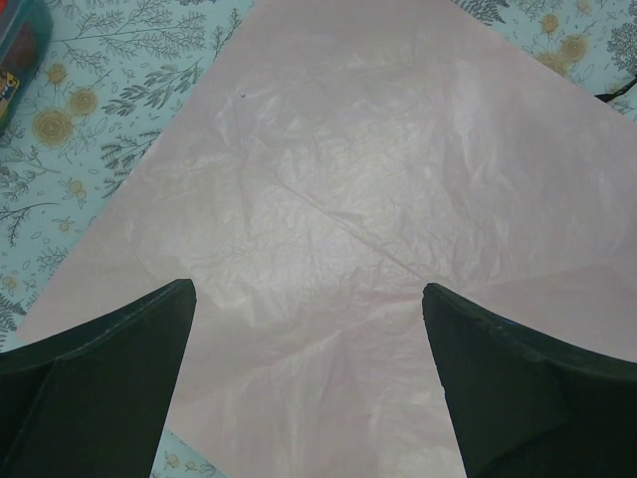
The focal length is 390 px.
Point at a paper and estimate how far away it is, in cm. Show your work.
Location: (370, 149)
Endpoints: (207, 456), (500, 37)
Span in the image = sqrt((500 - 207)^2 + (456 - 37)^2) = 511 px
True span: about 53.0 cm
Distance from the camera = focal length * true span / span in the image = 390 * 53.0 / 511 = 40.5 cm
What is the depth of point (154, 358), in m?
0.113
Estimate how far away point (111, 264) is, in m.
0.379
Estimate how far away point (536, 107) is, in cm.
42.8
